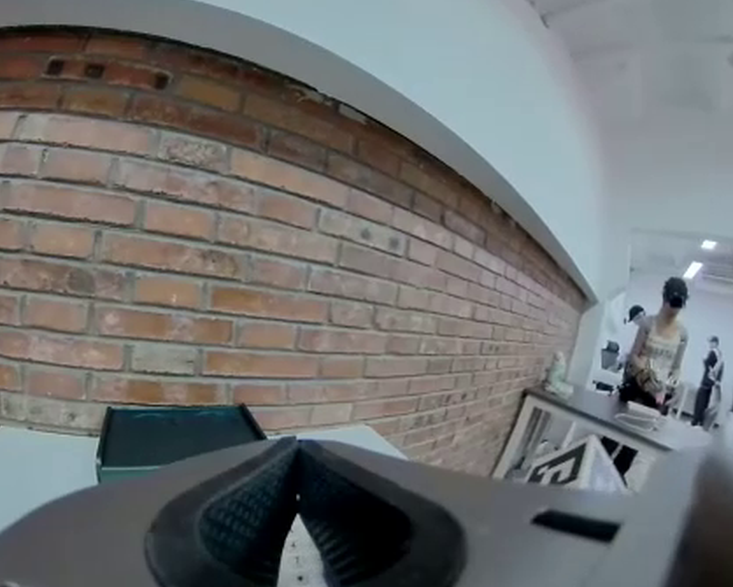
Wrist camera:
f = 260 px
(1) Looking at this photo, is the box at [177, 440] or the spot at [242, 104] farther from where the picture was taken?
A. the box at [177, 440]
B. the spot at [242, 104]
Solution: B
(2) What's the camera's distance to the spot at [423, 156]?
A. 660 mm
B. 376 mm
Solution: A
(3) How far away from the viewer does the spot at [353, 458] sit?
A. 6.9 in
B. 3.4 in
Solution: B
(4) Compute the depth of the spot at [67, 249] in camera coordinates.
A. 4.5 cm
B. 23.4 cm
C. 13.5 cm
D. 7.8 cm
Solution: B
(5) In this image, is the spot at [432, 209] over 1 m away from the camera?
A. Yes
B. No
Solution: B
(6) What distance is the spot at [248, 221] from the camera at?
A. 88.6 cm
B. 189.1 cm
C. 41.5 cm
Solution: C
